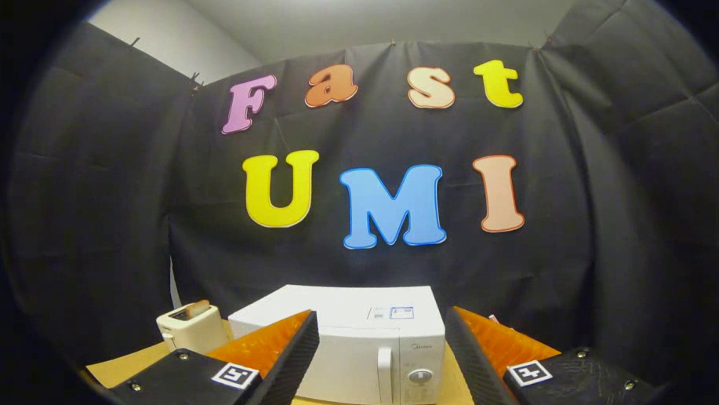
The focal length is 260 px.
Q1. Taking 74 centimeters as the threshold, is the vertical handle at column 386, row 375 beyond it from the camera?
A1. no

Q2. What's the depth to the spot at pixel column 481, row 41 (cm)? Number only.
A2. 83.4

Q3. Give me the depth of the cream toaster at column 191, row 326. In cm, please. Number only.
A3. 48.7

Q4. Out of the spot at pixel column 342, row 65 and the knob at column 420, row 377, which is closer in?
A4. knob at column 420, row 377

